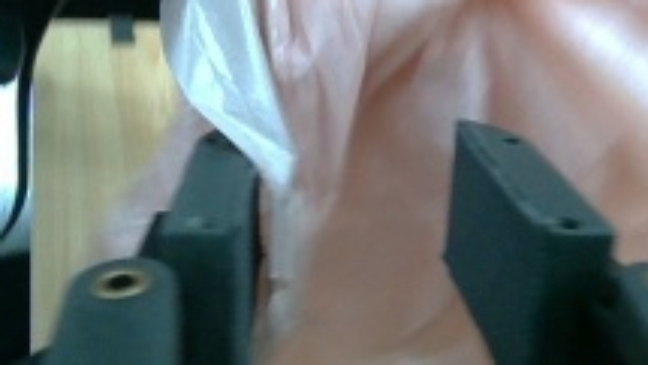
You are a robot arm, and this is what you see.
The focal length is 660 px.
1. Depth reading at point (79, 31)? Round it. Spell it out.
fifty-eight centimetres
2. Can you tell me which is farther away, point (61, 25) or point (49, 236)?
point (61, 25)
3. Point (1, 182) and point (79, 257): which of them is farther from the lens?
point (1, 182)
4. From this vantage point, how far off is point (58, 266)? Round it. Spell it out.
thirty-nine centimetres
